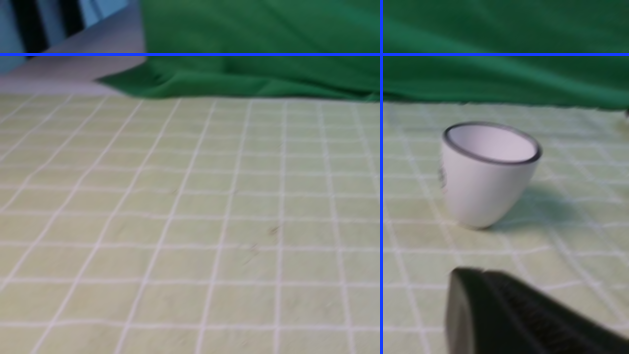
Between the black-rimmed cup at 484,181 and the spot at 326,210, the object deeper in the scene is the spot at 326,210.
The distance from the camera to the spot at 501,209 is 370 mm.
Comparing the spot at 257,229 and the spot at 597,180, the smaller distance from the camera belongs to the spot at 257,229.
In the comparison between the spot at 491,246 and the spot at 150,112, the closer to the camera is the spot at 491,246.
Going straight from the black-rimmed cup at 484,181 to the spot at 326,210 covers 137 mm.
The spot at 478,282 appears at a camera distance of 89 mm.
